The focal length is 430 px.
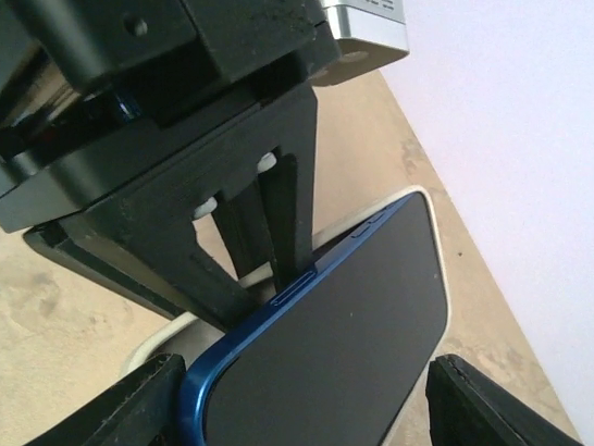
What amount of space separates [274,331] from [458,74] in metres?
0.528

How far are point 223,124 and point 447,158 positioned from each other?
0.528 metres

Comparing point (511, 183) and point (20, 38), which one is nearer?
point (20, 38)

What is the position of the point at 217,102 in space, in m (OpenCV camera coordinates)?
(-0.017, -0.025, 0.089)

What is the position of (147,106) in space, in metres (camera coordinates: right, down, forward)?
(-0.027, -0.021, 0.076)

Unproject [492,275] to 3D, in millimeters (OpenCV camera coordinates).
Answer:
(251, 68, 540)

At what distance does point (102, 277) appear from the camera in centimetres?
11.0

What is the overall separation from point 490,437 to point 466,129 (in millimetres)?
527

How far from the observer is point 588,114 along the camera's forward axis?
43.0 cm

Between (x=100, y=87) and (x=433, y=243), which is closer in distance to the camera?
(x=100, y=87)

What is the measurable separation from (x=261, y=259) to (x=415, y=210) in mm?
74

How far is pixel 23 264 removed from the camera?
0.281 meters

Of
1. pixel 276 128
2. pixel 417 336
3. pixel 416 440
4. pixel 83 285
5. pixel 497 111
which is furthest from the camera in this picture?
pixel 497 111

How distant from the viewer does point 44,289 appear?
281mm

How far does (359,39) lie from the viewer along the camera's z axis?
0.126 metres

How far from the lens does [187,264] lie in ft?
0.289

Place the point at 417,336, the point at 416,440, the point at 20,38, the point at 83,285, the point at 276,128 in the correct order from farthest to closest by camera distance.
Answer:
1. the point at 416,440
2. the point at 83,285
3. the point at 417,336
4. the point at 276,128
5. the point at 20,38

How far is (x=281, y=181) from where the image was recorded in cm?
11.5

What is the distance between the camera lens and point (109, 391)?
7.5 centimetres

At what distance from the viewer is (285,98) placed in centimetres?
10.2

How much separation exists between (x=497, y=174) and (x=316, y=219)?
0.816 ft

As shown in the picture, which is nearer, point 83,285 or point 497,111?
point 83,285
